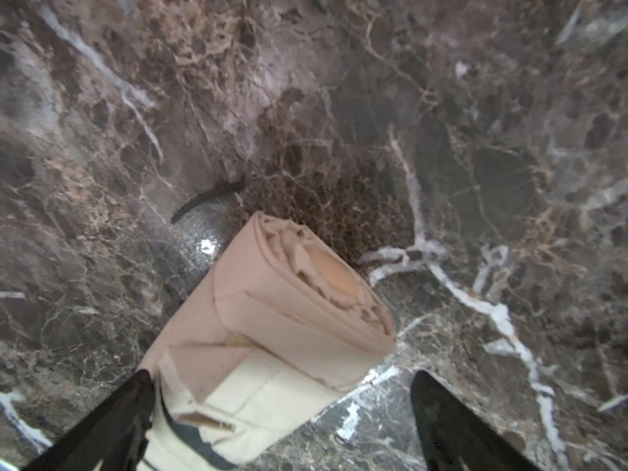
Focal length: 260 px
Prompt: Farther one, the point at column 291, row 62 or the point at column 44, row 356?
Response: point at column 44, row 356

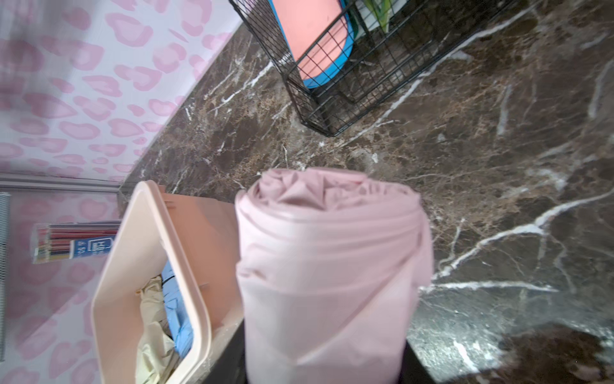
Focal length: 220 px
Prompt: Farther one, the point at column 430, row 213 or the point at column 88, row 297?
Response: point at column 88, row 297

